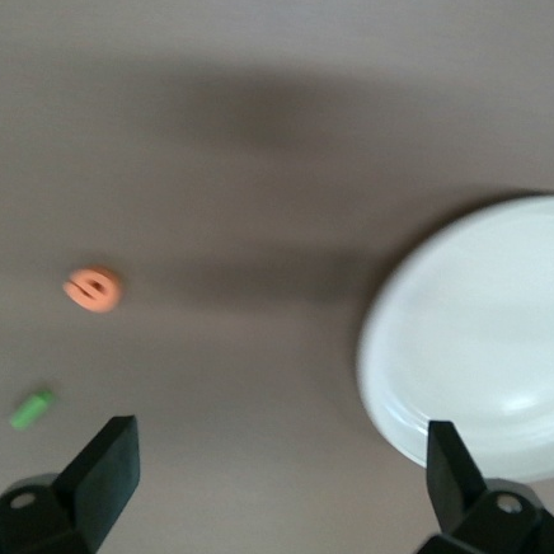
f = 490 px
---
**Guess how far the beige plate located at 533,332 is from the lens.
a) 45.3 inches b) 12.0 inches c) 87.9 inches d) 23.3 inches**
b)

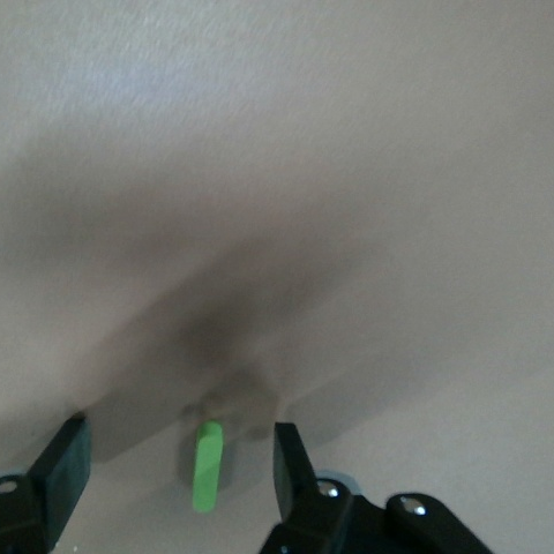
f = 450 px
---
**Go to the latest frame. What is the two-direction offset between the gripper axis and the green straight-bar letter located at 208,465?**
0.3 inches right, then 0.1 inches down

